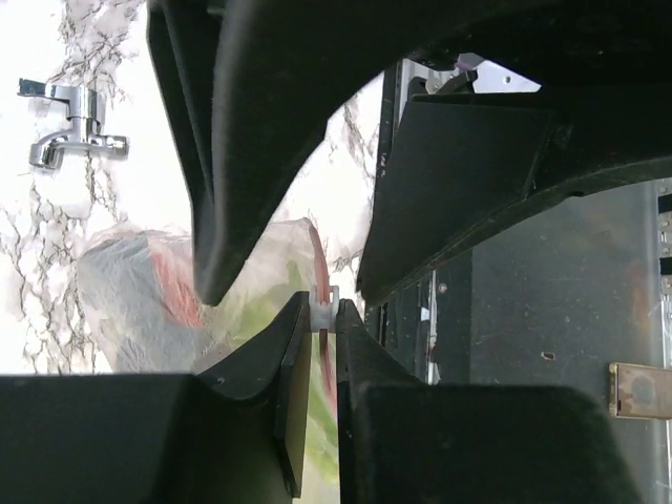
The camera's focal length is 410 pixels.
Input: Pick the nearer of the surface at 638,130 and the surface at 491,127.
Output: The surface at 638,130
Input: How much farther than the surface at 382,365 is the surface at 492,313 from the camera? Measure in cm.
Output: Roughly 47 cm
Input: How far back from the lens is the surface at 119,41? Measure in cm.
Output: Roughly 44 cm
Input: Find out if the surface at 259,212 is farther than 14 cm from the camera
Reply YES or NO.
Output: NO
